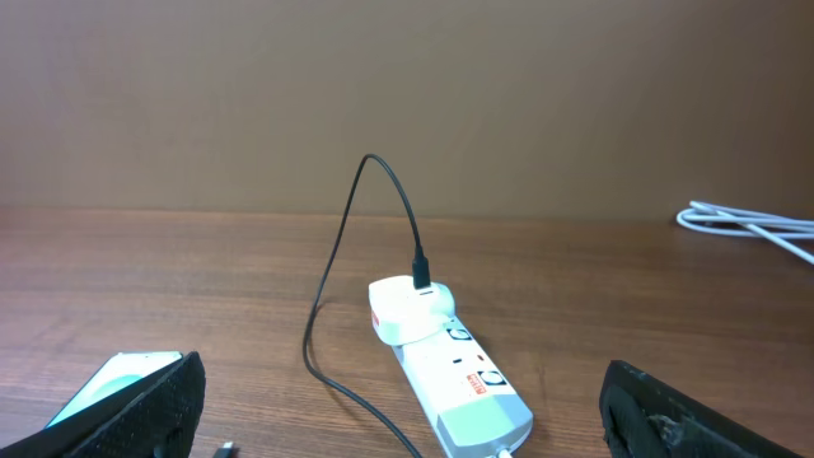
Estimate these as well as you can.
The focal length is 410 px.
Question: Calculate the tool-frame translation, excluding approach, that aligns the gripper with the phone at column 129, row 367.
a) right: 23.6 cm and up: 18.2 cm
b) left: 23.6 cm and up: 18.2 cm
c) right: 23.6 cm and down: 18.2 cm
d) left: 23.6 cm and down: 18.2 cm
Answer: d) left: 23.6 cm and down: 18.2 cm

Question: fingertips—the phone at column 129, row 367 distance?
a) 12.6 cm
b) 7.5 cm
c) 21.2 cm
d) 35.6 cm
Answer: d) 35.6 cm

